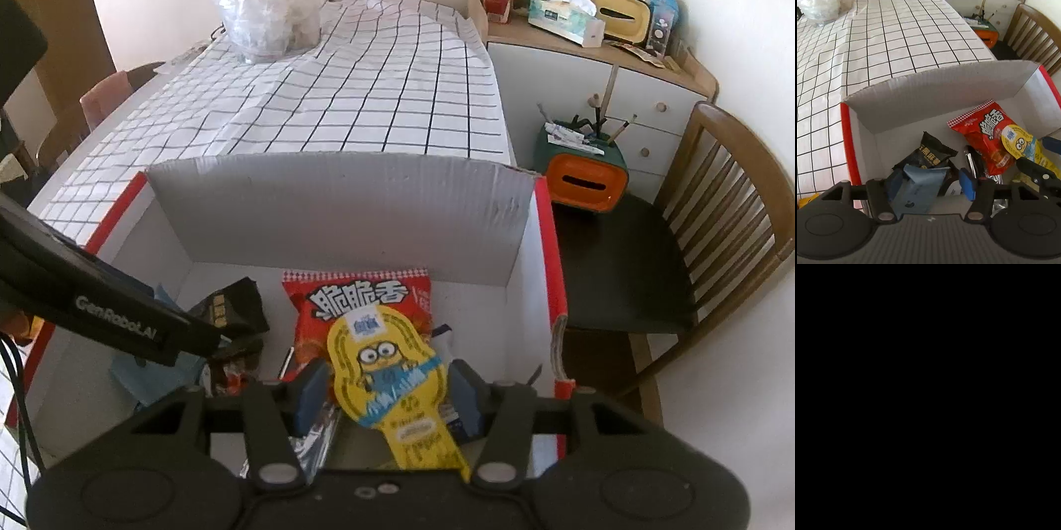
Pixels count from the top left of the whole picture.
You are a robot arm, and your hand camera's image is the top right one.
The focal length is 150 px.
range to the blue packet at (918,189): 0.137m.
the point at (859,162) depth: 0.131m.
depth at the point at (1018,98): 0.249m.
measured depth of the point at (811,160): 0.217m.
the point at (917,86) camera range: 0.162m.
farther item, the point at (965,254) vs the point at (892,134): The point at (892,134).
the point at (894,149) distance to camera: 0.229m.
